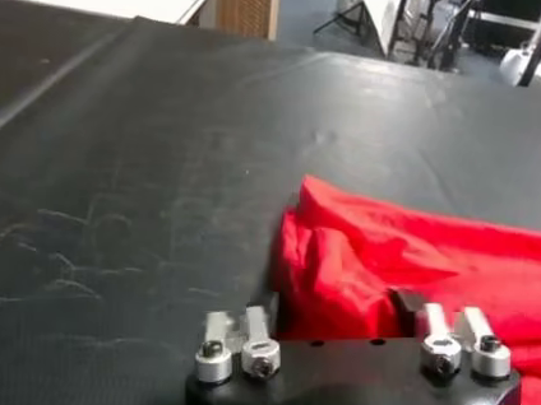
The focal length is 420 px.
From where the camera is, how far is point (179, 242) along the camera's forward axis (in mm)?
260

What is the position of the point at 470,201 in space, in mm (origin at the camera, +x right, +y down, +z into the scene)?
(164, -1, 326)

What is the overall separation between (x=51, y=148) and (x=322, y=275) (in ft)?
0.717

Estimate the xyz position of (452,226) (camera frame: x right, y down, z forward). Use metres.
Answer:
(0.120, 0.016, 0.264)

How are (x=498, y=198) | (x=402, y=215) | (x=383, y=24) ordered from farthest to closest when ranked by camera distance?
1. (x=383, y=24)
2. (x=498, y=198)
3. (x=402, y=215)

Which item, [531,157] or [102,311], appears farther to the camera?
[531,157]

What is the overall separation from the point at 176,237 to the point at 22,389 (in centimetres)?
10.6

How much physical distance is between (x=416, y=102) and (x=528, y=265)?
0.866 ft

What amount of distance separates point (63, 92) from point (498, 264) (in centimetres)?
37.4

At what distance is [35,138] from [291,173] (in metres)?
0.189

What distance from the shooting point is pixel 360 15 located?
330.2 cm

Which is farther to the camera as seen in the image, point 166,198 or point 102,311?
point 166,198

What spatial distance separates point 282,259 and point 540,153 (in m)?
0.324

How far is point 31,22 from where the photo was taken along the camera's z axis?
19.59 inches

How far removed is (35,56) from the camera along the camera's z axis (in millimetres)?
434

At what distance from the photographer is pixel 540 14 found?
323.7 centimetres

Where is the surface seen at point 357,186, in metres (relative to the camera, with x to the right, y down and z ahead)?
(0.070, -0.013, 0.326)

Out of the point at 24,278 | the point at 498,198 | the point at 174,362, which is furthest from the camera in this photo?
the point at 498,198

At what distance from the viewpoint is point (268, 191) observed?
1.007 feet

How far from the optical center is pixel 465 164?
1.212ft

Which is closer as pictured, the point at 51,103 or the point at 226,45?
the point at 51,103

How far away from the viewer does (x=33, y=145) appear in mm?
321

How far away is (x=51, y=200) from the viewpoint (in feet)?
0.909
